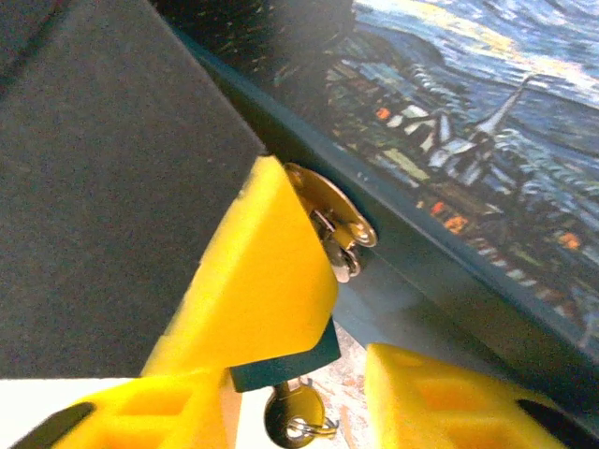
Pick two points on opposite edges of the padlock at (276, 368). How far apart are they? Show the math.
True size ≈ 2.4 cm
Edge pixels: (235, 389), (336, 338)
Size in pixels = √((336 − 235)² + (389 − 338)²) = 113 px
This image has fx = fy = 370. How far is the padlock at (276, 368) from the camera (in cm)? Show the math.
Depth = focal length × true size ÷ size in pixels = 370 × 2.4 ÷ 113 = 7.9 cm
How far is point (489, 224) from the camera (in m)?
0.060
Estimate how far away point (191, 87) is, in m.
0.050
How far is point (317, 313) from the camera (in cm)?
7.2
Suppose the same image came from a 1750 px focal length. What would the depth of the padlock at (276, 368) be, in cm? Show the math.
Depth = focal length × true size ÷ size in pixels = 1750 × 2.4 ÷ 113 = 37.2 cm
